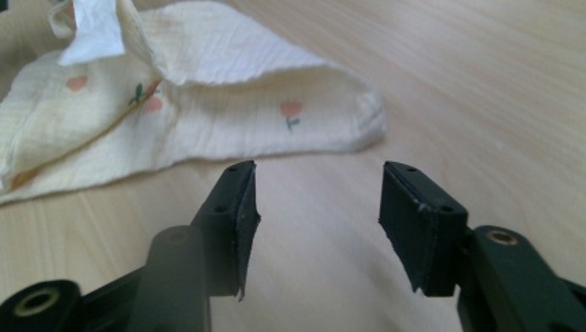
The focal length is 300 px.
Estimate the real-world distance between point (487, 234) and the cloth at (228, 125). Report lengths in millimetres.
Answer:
153 mm.
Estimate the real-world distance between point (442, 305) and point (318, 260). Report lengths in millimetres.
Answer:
53 mm.
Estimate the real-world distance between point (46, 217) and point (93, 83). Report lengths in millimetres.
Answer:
98 mm.
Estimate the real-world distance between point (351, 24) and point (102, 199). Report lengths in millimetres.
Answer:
207 mm.
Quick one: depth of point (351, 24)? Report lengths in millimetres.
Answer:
225 mm.
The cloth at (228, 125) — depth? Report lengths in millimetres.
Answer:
188 mm.
